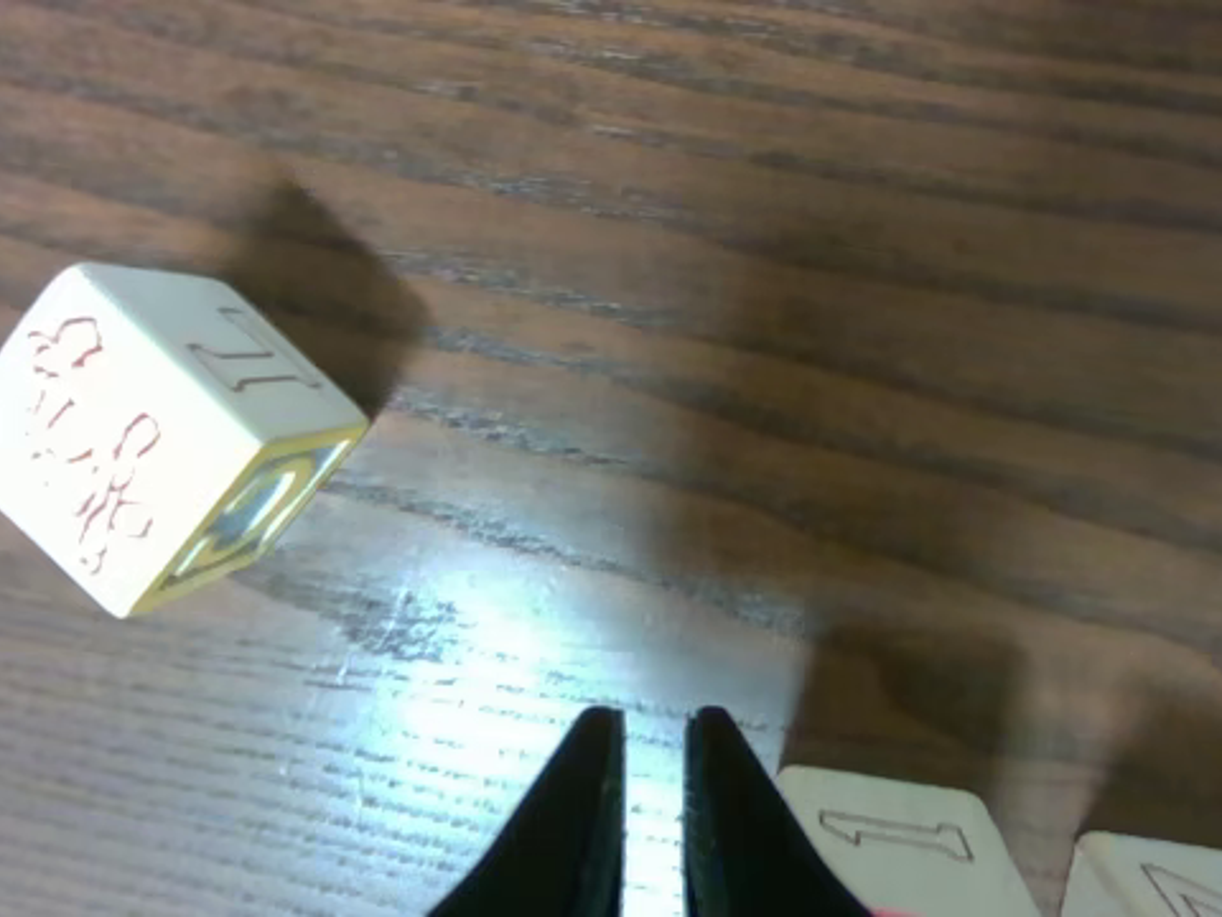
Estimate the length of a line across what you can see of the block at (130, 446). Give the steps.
Actual size ≈ 3.9 cm
Endpoints: (39, 544), (255, 313)
Size in the image = √((255 − 39)² + (544 − 313)²) = 316 px
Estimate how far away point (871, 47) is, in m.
0.105
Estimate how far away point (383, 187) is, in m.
0.115
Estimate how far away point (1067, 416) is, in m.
0.109
